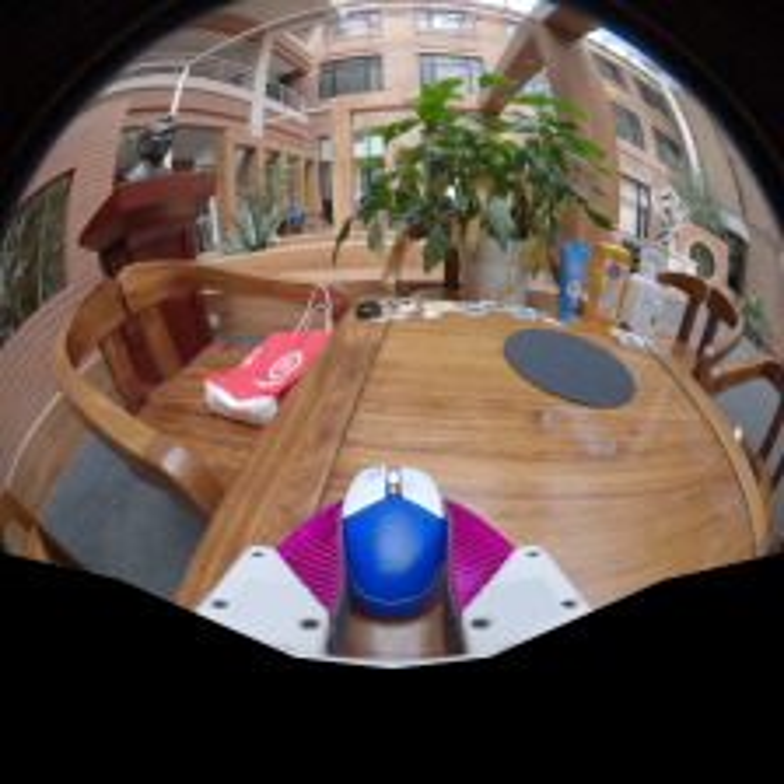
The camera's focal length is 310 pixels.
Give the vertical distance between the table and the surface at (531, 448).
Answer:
0.0 inches
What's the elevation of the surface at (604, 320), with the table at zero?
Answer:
0.8 inches
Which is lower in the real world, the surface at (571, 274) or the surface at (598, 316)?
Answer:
The surface at (598, 316)
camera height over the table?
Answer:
7.7 inches
